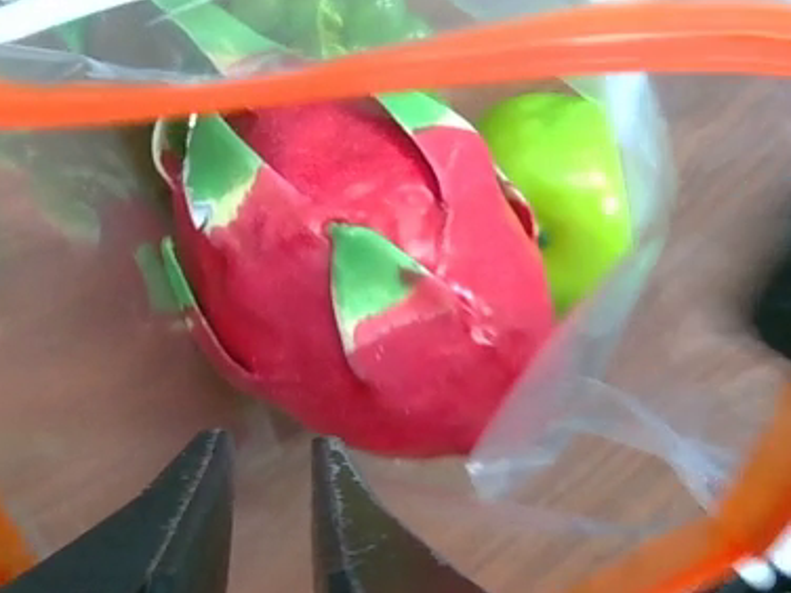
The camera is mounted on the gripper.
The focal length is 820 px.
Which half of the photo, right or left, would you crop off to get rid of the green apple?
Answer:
right
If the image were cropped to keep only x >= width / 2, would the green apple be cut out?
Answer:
no
